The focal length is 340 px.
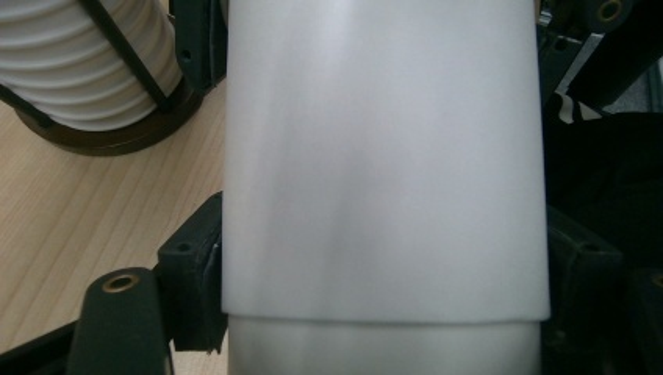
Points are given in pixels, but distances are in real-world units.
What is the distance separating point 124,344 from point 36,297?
163 mm

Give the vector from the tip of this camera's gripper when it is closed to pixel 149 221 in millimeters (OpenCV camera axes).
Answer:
(-109, 12, 70)

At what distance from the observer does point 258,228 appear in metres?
0.06

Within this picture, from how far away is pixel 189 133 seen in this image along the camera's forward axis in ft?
0.67

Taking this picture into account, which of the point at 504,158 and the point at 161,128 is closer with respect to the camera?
the point at 504,158

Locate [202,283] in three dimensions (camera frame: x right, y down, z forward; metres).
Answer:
(-0.025, 0.019, 0.067)

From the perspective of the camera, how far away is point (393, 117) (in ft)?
0.19

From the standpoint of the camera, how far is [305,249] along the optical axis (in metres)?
0.06

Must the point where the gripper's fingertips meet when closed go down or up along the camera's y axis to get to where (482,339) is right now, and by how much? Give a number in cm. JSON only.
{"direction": "down", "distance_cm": 1.9}

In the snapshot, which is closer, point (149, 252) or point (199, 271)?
point (199, 271)

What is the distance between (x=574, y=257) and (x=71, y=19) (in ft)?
0.58

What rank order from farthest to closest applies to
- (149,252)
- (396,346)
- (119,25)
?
(149,252)
(119,25)
(396,346)

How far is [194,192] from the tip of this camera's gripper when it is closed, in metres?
0.12

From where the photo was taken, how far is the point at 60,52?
13.7 centimetres

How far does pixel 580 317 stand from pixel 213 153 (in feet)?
0.60

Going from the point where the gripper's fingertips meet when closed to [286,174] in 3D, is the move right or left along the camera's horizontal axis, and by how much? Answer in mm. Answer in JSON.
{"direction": "left", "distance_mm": 18}

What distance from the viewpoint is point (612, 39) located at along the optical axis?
370mm

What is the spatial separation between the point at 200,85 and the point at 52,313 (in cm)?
15.0

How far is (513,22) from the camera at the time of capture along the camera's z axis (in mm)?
63

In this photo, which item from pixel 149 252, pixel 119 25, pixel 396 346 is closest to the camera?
pixel 396 346

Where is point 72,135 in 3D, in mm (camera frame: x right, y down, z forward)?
(-142, -28, 184)

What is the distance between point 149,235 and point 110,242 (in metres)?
0.02

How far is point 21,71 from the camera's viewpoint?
14.1 cm

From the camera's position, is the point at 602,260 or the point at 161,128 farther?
the point at 161,128

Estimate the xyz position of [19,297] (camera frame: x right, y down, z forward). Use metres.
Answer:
(-0.151, 0.054, 0.164)

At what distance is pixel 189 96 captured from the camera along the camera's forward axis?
201 millimetres

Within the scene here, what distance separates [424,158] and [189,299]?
0.05 m
